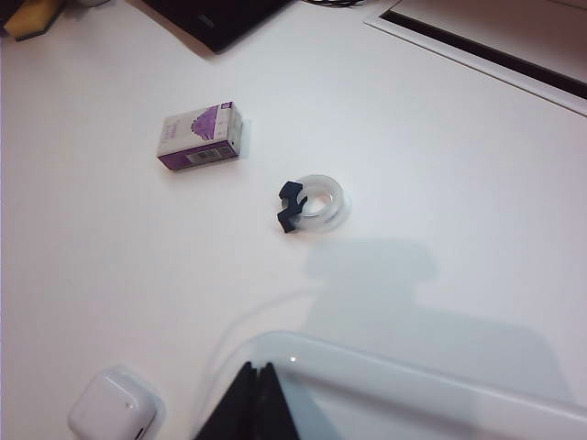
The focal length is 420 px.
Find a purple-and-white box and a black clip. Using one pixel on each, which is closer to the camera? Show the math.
Purple-and-white box: at (200, 137), depth ≈ 39.1 cm
Black clip: at (290, 192), depth ≈ 33.1 cm
Depths: 33.1 < 39.1
Closer to the camera: black clip
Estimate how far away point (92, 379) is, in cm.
28.7
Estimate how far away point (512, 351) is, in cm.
23.4
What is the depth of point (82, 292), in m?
0.364
